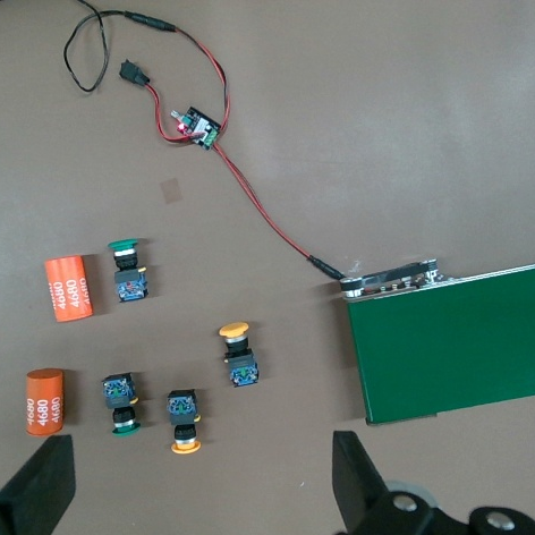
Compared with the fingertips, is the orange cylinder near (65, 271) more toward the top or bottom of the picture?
top

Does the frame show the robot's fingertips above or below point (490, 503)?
above

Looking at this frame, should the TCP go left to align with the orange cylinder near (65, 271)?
yep

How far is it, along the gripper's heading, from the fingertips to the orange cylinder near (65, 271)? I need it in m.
0.395m

